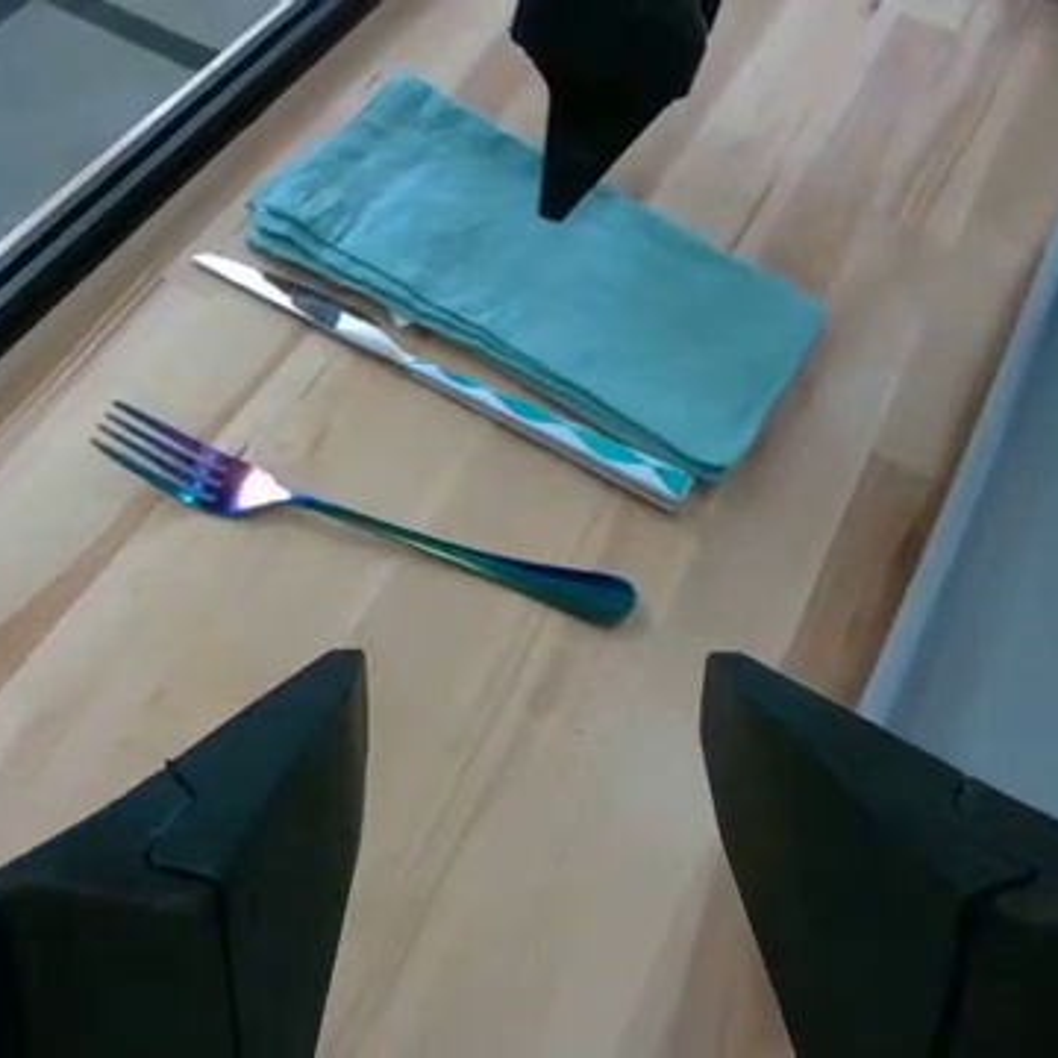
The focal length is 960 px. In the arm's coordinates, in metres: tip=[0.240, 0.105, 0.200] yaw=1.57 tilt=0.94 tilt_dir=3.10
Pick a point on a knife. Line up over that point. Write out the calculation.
Knife: at (354, 330)
Where the gripper would land: (464, 990)
Gap right in the picture: about -0.047 m
Gap up in the picture: about 0.250 m
Picture right, in the arm's axes = (cos(yaw), sin(yaw)) = (cos(1.57), sin(1.57)) = (0.001, 1.000)
Picture up, in the arm's axes = (-sin(yaw), cos(yaw)) = (-1.000, 0.001)
Move = gap right * picture right + gap up * picture up = -0.047 * (0.001, 1.000) + 0.250 * (-1.000, 0.001) = (-0.250, -0.047) m
New position = tip + move = (0.240, 0.105) + (-0.250, -0.047) = (-0.010, 0.058) m
Length of the move = sqrt((-0.250)^2 + (-0.047)^2) = 0.254 m
Lined up already (within 0.02 m)? 0.254 >= 0.02, so no
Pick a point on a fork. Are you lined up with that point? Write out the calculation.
Fork: at (568, 589)
Where the gripper would land: (464, 990)
Gap right in the picture: about 0.037 m
Gap up in the picture: about 0.132 m
Picture right, in the arm's axes = (cos(yaw), sin(yaw)) = (cos(1.57), sin(1.57)) = (0.001, 1.000)
Picture up, in the arm's axes = (-sin(yaw), cos(yaw)) = (-1.000, 0.001)
Move = gap right * picture right + gap up * picture up = 0.037 * (0.001, 1.000) + 0.132 * (-1.000, 0.001) = (-0.132, 0.037) m
New position = tip + move = (0.240, 0.105) + (-0.132, 0.037) = (0.108, 0.142) m
Length of the move = sqrt((-0.132)^2 + 0.037^2) = 0.137 m
Lined up (within 0.02 m)? 0.137 >= 0.02, so no
